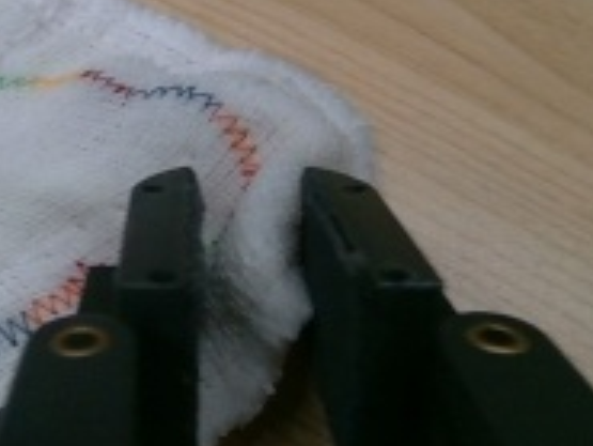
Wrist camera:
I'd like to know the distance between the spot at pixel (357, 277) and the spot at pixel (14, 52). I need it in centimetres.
Roughly 8.0 cm.
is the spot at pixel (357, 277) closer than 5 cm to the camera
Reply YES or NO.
NO.
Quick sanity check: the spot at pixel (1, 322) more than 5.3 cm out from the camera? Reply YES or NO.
YES.
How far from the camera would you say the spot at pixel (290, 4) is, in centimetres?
Roughly 14.1 cm.
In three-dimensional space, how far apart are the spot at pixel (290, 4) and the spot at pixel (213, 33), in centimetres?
Roughly 1.9 cm.
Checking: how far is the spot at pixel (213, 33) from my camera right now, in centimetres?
Roughly 13.2 cm.
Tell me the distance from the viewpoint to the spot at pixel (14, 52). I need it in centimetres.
Roughly 11.7 cm.
